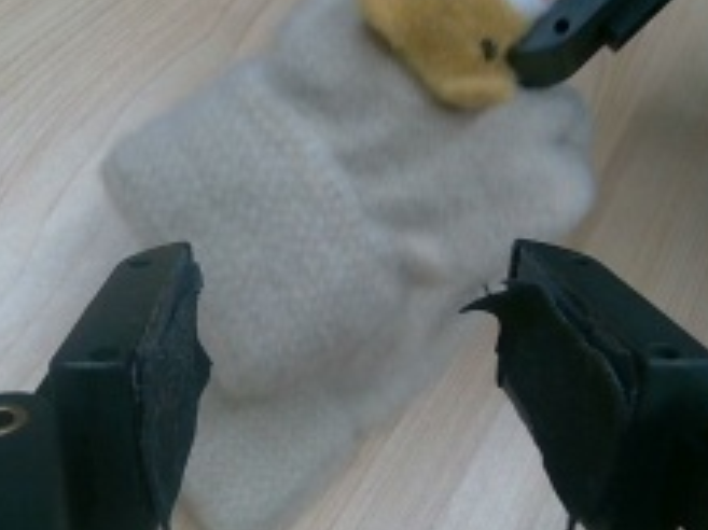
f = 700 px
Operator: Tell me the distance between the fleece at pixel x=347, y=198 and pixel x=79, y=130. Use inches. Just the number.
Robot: 5.2
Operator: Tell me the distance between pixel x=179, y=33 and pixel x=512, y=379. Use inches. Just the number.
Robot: 8.8
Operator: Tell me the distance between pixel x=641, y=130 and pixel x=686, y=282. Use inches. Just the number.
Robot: 3.1
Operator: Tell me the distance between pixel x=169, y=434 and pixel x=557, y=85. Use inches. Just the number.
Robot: 4.7
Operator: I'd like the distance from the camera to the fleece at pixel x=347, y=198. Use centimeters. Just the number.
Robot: 15.8
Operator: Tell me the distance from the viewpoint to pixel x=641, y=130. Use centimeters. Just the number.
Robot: 33.2
